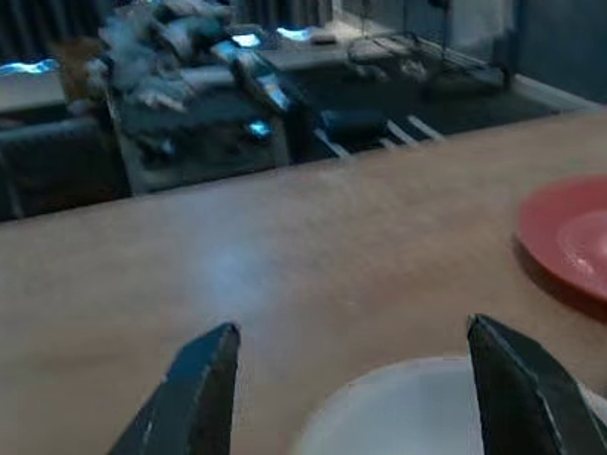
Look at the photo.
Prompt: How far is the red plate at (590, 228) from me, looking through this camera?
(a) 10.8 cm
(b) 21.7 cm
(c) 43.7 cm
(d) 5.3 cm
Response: (c)

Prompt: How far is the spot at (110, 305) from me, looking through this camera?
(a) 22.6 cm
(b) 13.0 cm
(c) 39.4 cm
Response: (c)

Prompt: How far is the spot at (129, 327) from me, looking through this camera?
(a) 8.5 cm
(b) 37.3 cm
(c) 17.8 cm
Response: (b)

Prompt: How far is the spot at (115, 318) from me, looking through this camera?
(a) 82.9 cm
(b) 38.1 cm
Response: (b)

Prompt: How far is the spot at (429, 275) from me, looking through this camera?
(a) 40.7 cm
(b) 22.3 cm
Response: (a)

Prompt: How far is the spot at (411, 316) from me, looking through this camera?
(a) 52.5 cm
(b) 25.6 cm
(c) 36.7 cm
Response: (c)

